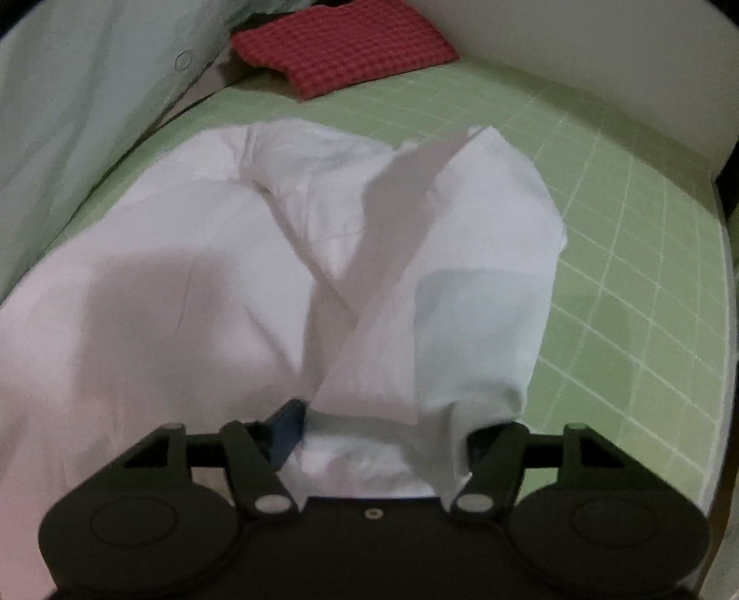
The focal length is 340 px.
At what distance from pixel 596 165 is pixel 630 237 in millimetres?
99

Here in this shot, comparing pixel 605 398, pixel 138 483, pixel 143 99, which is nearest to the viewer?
pixel 138 483

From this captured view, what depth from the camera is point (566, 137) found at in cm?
28.4

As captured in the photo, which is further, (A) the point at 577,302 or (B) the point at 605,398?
(A) the point at 577,302

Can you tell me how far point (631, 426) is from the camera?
14.6 centimetres

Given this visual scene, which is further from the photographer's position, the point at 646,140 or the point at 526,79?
the point at 526,79

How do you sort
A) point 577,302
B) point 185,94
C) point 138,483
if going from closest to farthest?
point 138,483 < point 577,302 < point 185,94

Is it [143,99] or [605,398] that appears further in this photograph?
[143,99]

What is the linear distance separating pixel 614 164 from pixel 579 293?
19.6 cm

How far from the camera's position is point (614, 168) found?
259 millimetres

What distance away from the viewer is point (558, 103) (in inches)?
12.88

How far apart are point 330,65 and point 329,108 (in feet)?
0.234

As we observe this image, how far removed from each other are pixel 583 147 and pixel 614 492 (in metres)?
0.349

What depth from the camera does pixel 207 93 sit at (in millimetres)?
384

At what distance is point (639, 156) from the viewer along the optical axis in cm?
27.4

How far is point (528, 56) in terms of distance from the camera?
34.3 centimetres

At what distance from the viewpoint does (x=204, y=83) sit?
36.9 cm

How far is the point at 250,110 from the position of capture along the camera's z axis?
344mm

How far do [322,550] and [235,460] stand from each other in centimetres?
3.5

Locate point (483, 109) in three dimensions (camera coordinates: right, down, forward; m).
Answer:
(0.115, -0.229, 0.310)

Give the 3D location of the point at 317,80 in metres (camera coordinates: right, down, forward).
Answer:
(-0.069, -0.275, 0.320)

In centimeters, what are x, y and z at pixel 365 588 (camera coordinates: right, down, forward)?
(-0.2, 3.7, 3.7)

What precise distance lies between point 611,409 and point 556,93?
41.8cm
